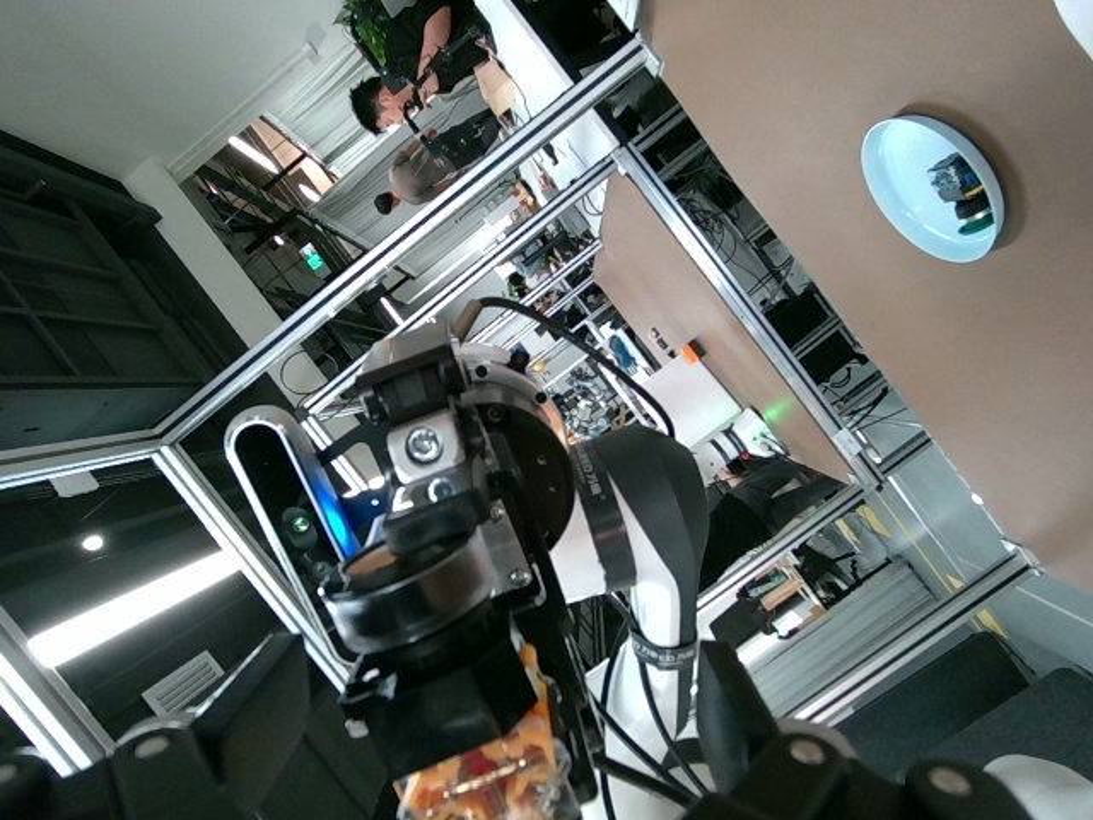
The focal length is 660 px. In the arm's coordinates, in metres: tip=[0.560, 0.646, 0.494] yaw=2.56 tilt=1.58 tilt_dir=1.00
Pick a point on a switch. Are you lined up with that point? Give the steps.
Switch: at (487, 778)
Spot straight below the gripper: (526, 639)
Error right in the picture ≈ 0.008 m (measured in the arm's xy plane; from this camera angle, the point appears left of the landing spot)
Error up in the picture ≈ 0.028 m (measured in the arm's xy plane; from this camera angle, the point appears below the landing spot)
Picture right, in the arm's axes = (cos(yaw), sin(yaw)) = (cos(2.56), sin(2.56)) = (-0.836, 0.549)
Picture up, in the arm's axes = (-sin(yaw), cos(yaw)) = (-0.549, -0.836)
Move = error right * picture right + error up * picture up = 0.008 * (-0.836, 0.549) + 0.028 * (-0.549, -0.836) = (-0.022, -0.019) m
Goal = tip + move = (0.560, 0.646) + (-0.022, -0.019) = (0.538, 0.627) m
Length of the move = sqrt((-0.022)^2 + (-0.019)^2) = 0.029 m
Lined up (within 0.02 m)? 0.029 >= 0.02, so no
